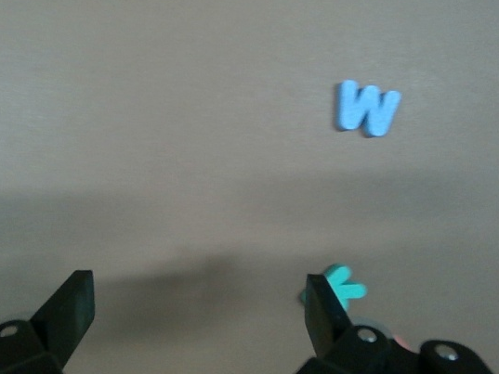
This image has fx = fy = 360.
left/right shift for the blue letter	Right by 10 centimetres
Gripper-view vertical move to the blue letter	Up
fingertip plane to the blue letter	7 centimetres
